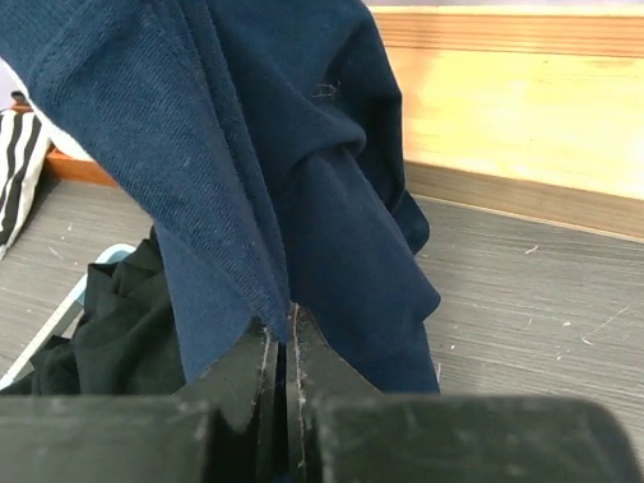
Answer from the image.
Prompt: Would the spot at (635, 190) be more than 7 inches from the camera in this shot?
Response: yes

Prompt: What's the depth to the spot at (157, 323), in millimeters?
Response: Somewhere near 262 millimeters.

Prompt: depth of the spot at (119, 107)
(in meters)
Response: Estimated at 0.101 meters.

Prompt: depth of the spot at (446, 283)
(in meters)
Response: I'd estimate 0.438 meters.

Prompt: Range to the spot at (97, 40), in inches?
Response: Looks like 3.8 inches.

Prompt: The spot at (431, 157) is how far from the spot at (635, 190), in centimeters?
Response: About 15.7 centimeters, straight-line.

